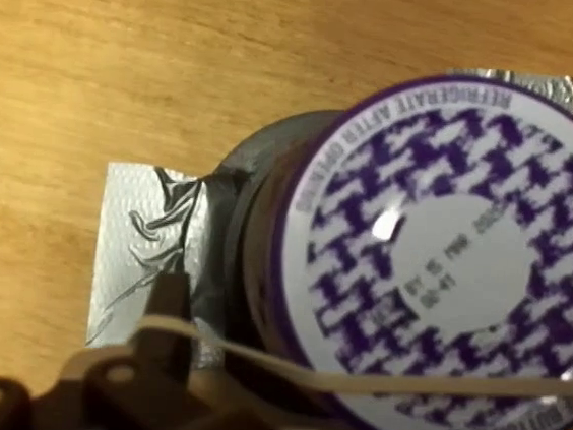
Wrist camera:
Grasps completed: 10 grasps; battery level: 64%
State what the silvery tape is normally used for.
sticking or sealing things

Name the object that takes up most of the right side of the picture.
a jar with a patterned lid

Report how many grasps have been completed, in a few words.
10 grasps

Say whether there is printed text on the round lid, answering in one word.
Yes

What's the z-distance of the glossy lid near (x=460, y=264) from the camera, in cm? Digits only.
11.6

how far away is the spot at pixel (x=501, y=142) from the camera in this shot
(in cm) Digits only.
11.9

